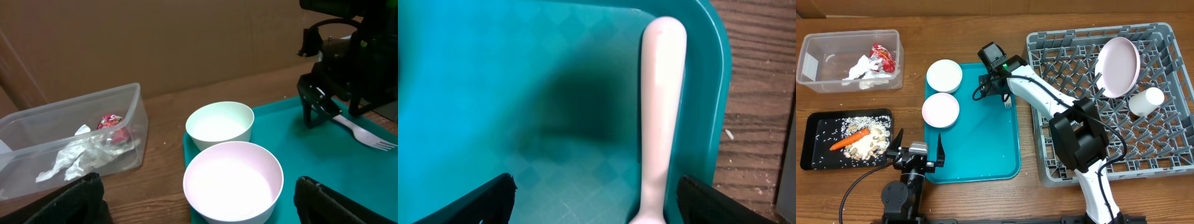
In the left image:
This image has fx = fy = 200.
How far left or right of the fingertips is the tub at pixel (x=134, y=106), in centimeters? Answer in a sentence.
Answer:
Centering the tool tip on the tub at pixel (x=134, y=106) calls for a sideways translation of 11.4 cm left.
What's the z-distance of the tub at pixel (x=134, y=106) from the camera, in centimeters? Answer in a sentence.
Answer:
The tub at pixel (x=134, y=106) is at a depth of 35.5 cm.
